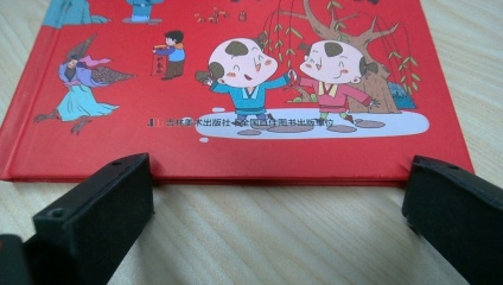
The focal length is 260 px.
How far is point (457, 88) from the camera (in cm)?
13.0
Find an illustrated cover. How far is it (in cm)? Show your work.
Pixel: (273, 92)
Endpoints: (16, 92), (447, 92)
Size in the image = 447 - 16 = 431 px
Actual size ≈ 17.6 cm
Distance = focal length * actual size / size in the image = 260 * 17.6 / 431 = 10.6 cm
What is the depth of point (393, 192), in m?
0.089
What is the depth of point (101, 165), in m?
0.090
